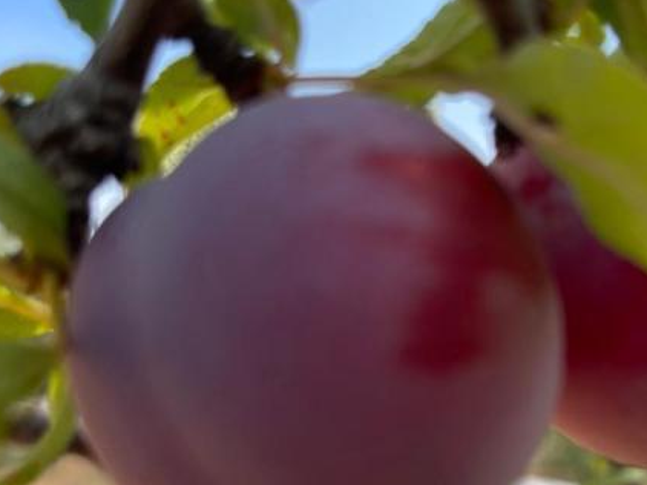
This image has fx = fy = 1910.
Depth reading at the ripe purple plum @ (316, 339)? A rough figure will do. 20 cm
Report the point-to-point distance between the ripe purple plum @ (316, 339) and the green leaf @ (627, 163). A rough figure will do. 4 cm
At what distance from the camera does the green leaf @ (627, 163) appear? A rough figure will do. 19 cm
